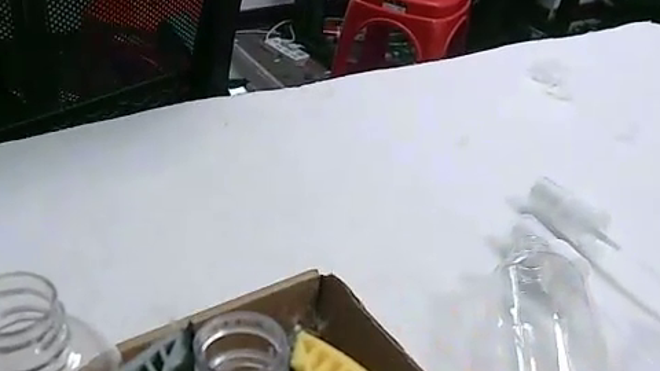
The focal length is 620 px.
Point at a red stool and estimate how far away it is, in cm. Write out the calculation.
Location: (420, 3)
Opposite edges: (346, 15), (463, 40)
Apparent size = sqrt((463 - 346)^2 + (40 - 15)^2) = 120 px
Physical size: about 31.0 cm
Distance = focal length * physical size / apparent size = 620 * 31.0 / 120 = 160.2 cm
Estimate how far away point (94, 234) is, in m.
0.293
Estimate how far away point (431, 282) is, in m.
0.292
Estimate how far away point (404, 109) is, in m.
0.398
